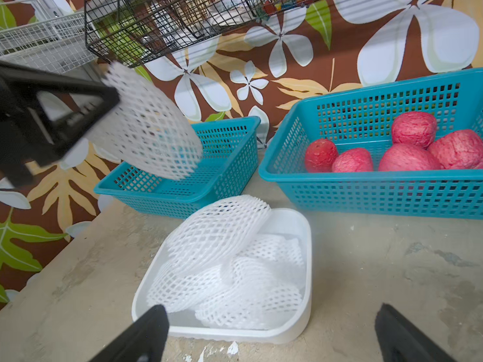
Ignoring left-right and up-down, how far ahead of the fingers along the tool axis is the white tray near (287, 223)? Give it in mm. Roughly 218 mm.
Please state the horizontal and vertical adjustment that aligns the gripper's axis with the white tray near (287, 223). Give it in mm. 24 mm to the right, then 101 mm down.
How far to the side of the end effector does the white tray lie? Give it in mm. 24 mm to the right.
